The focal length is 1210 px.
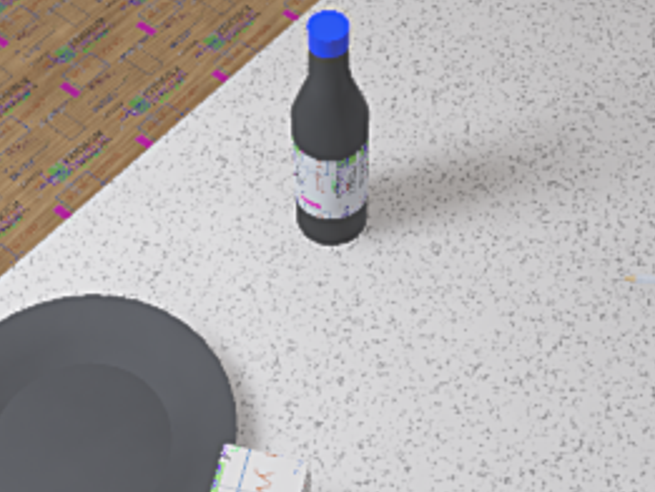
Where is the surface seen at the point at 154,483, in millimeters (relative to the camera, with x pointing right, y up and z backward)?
(-127, -173, -890)

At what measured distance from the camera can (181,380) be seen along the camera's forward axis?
0.93 meters

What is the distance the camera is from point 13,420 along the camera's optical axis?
91.9cm

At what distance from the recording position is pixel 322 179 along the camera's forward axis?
0.93 metres

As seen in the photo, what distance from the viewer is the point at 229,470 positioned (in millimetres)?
822

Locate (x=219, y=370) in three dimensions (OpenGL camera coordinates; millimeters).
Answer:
(-82, -94, -918)

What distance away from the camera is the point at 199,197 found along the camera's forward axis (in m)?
1.04

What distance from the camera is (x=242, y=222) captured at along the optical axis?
1.02 meters

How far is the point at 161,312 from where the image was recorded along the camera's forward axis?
0.95 m

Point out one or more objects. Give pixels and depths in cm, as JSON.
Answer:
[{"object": "bottle", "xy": [330, 139], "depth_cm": 89.2}, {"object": "plate", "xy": [74, 445], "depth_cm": 90.7}]

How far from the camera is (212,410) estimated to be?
908mm
